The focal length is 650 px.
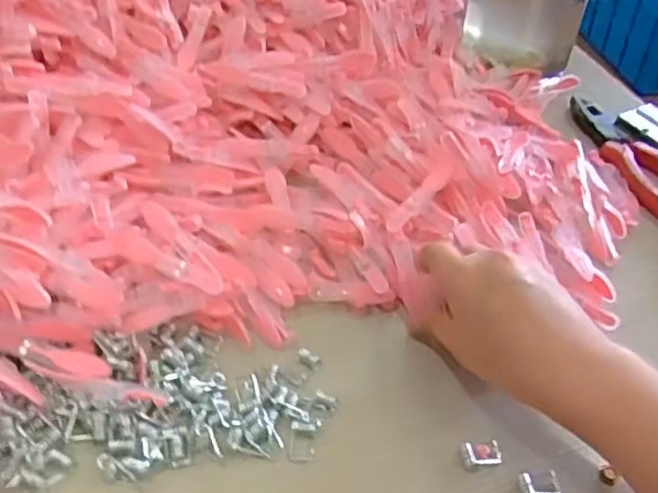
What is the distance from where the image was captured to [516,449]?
13.97 inches

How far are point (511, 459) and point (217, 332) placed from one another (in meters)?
0.194

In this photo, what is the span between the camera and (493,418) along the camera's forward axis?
37.2 centimetres

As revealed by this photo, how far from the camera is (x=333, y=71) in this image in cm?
57.6

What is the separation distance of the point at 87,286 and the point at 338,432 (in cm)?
17.4

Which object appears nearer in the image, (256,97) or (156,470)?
(156,470)

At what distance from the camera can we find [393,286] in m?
0.438

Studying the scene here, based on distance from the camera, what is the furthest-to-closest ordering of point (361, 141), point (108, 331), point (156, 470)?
1. point (361, 141)
2. point (108, 331)
3. point (156, 470)

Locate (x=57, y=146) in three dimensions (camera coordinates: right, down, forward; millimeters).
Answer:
(-183, -67, 460)

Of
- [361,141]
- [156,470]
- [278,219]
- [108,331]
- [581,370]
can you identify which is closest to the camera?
[581,370]

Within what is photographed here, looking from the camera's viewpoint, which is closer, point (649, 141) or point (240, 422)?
point (240, 422)

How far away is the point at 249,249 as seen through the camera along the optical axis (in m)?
0.439

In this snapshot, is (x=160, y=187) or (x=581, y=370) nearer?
(x=581, y=370)

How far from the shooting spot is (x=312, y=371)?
0.397 m

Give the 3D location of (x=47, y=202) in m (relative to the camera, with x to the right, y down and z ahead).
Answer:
(-0.177, -0.027, 0.427)

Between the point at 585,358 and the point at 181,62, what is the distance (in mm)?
392

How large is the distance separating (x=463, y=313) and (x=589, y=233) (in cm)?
18.3

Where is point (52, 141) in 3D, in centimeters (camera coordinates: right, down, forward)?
(-18.6, -7.0, 46.1)

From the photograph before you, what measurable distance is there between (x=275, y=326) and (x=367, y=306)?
6.2 centimetres

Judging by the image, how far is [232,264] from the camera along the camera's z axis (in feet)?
1.410

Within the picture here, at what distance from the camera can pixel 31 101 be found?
1.508ft

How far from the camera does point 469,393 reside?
0.389 metres

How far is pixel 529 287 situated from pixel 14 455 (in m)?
0.288
